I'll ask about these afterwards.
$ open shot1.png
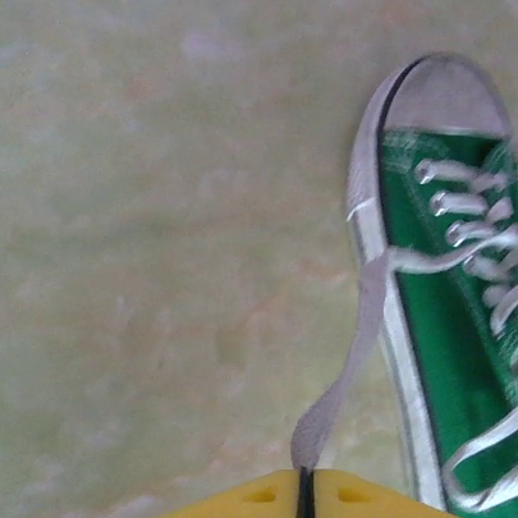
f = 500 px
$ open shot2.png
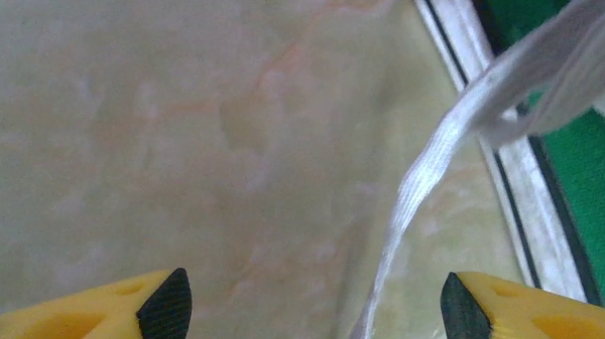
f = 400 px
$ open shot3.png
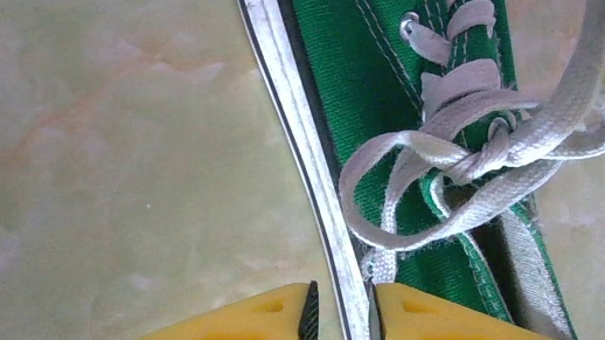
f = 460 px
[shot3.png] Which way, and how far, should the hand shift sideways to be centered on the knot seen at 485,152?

Right 1.3 inches.

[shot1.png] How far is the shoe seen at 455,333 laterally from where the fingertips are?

Right 2.5 inches.

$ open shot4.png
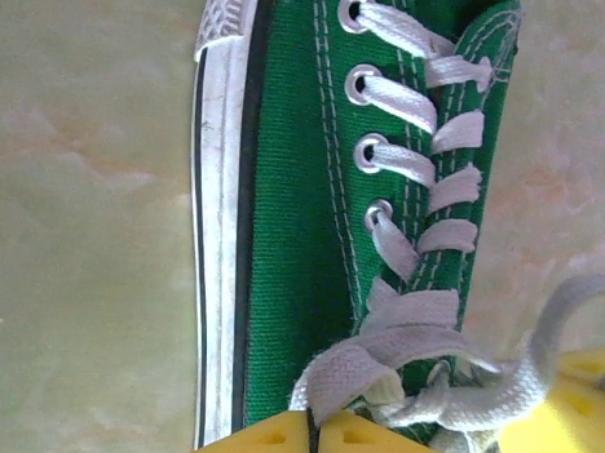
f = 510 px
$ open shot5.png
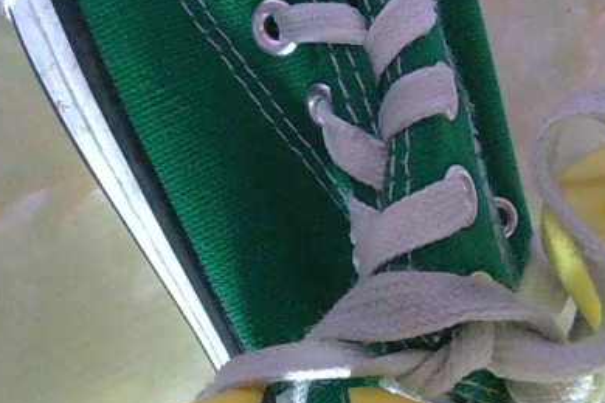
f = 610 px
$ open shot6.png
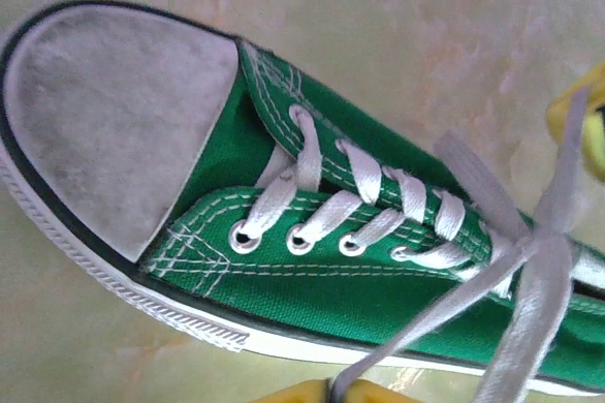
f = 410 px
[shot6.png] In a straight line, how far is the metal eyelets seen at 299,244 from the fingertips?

1.4 inches.

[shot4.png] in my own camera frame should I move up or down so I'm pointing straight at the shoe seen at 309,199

Up.

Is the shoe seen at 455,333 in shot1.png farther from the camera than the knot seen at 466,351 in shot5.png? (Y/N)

Y.

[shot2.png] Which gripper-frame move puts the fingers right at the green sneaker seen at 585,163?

Right 2.8 inches, then up 0.7 inches, then forward 0.8 inches.

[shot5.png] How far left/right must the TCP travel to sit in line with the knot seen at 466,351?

Right 0.9 inches.

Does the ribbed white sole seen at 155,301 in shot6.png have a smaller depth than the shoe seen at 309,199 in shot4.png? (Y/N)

Y.

